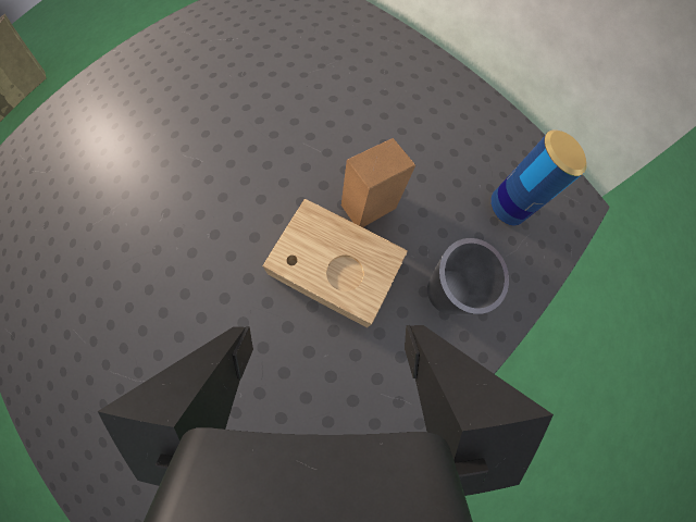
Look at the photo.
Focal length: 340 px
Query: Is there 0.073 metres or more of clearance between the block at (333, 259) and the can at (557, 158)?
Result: Yes.
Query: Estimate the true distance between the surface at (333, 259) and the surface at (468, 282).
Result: About 0.150 metres.
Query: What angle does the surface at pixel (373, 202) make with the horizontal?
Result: About 90°.
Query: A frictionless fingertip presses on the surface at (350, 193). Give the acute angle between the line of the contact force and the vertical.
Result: About 90°.
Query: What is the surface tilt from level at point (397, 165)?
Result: About 1°.
